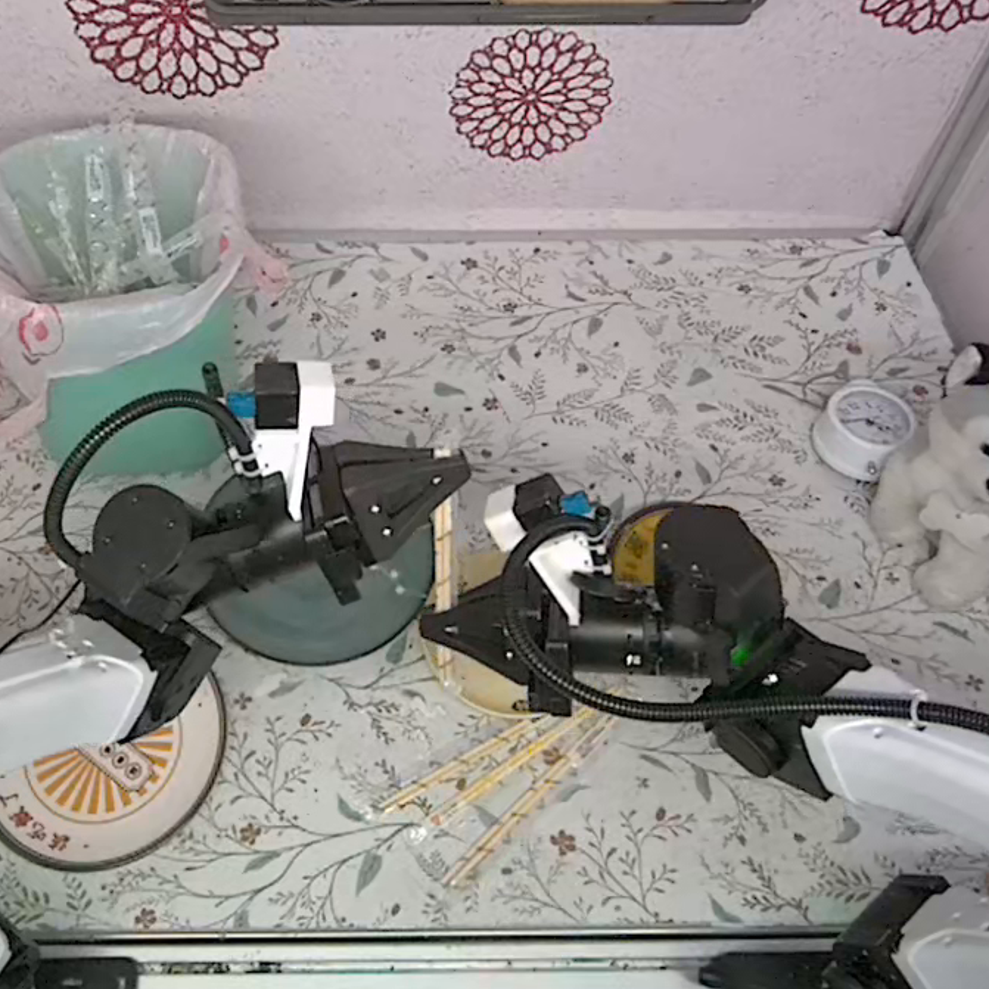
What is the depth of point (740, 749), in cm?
64.3
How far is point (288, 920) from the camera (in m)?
0.799
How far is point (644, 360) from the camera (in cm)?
113.6
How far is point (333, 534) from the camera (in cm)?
63.7
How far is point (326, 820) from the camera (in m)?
0.846
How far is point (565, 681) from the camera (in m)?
0.575
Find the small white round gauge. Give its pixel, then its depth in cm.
(861, 425), 103.1 cm
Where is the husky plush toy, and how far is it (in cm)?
(977, 493), 85.6 cm
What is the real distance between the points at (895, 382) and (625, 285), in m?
0.286
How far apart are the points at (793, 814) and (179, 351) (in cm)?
59.3
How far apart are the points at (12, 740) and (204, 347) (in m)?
0.369
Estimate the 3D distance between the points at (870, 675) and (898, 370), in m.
0.597
